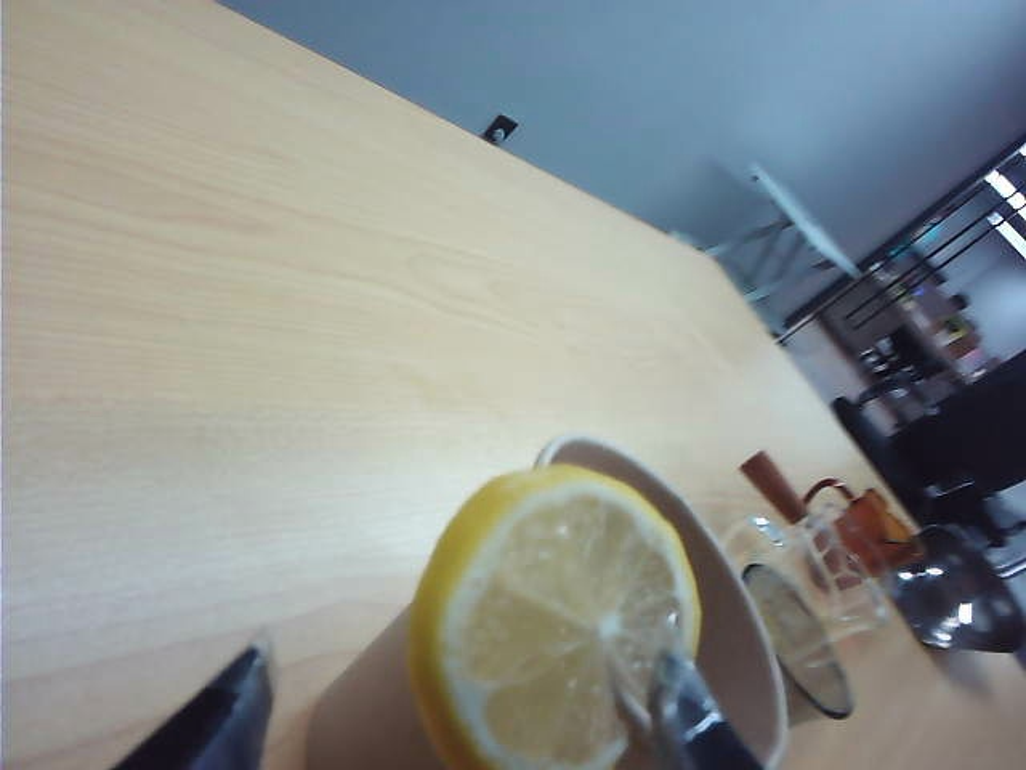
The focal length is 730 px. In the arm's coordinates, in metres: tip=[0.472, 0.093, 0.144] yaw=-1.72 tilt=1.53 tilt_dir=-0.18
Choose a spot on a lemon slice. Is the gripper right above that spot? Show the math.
Lemon slice: pixel (553, 628)
Where the gripper would land: (431, 701)
Error right in the image ~ 0.015 m
Error up in the image ~ 0.015 m
Image right, in the arm's axes = (cos(yaw), sin(yaw)) = (cos(-1.72), sin(-1.72)) = (-0.149, -0.989)
Image up, in the arm's axes = (-sin(yaw), cos(yaw)) = (0.989, -0.149)
Move = error right * image right + error up * image up = 0.015 * (-0.149, -0.989) + 0.015 * (0.989, -0.149) = (0.013, -0.017) m
Target = tip + move = (0.472, 0.093) + (0.013, -0.017) = (0.485, 0.076) m
Distance to move = sqrt(0.013**2 + (-0.017)**2) = 0.021 m
Lined up (within 0.02 m)? 0.021 >= 0.02, so no
